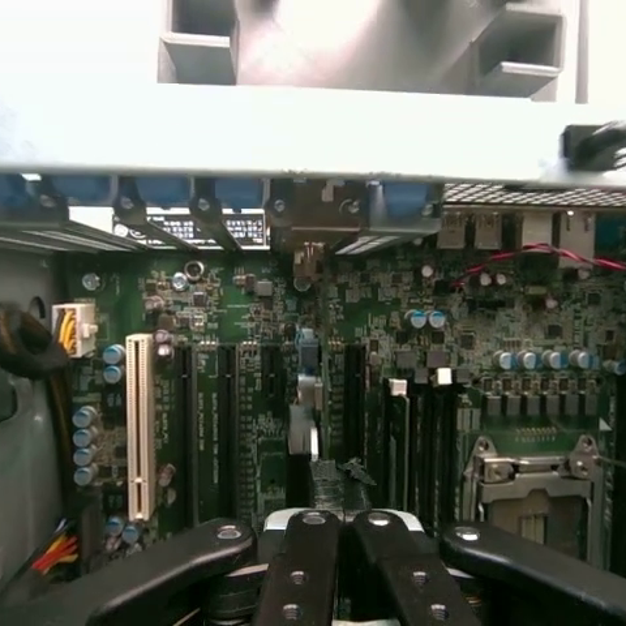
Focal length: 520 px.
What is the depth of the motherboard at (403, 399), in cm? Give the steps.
True span ≈ 27.2 cm
Opposite edges: (74, 396), (613, 402)
Span in the image = √((613 − 74)² + (402 − 396)²) = 539 px
Depth = focal length × true span ÷ span in the image = 520 × 27.2 ÷ 539 = 26.2 cm
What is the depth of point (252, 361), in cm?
25.1
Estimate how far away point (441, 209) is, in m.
0.144
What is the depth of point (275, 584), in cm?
8.1
